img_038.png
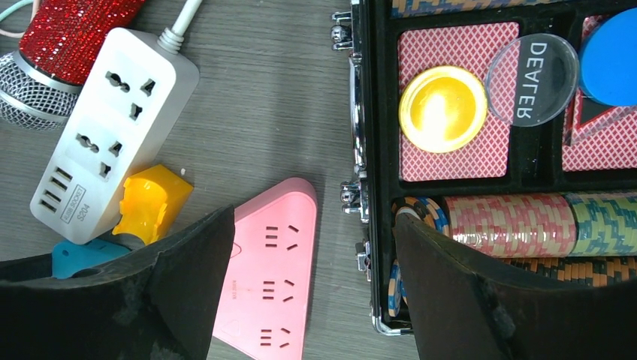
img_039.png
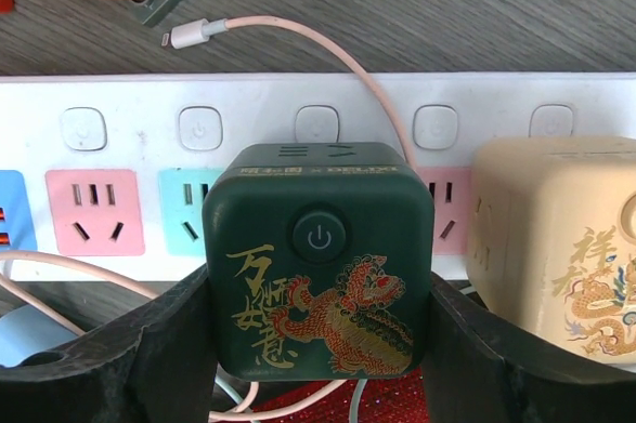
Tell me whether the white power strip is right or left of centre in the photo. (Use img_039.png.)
left
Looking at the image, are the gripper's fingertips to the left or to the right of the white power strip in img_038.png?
right
